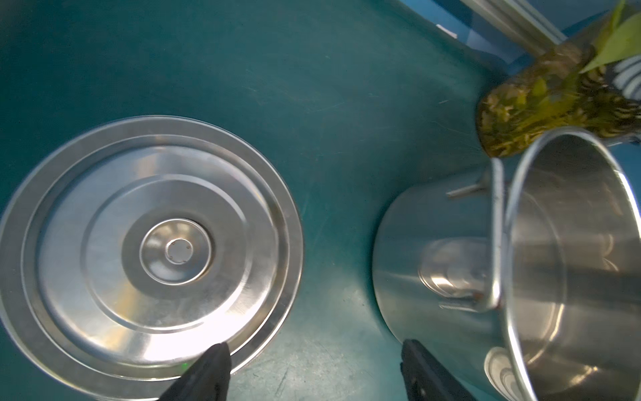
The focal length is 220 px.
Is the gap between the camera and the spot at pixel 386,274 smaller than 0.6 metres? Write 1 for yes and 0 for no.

1

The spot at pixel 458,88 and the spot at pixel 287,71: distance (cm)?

Estimated: 31.2 centimetres.

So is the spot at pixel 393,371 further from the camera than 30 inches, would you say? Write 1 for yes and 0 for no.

0

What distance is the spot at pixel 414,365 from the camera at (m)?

That's 0.078 metres.

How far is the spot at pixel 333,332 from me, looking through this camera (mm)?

It's about 277 millimetres away.

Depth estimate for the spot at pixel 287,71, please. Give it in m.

Approximately 0.285 metres.

